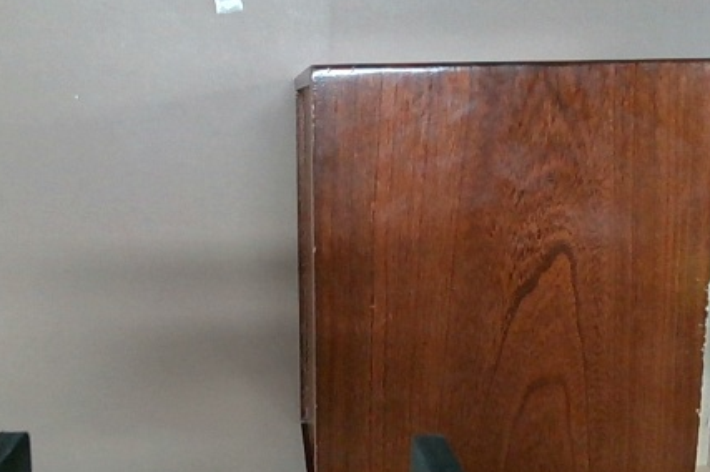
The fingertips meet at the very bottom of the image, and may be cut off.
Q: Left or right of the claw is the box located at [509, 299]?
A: right
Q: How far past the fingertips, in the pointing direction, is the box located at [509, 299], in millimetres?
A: 245 millimetres
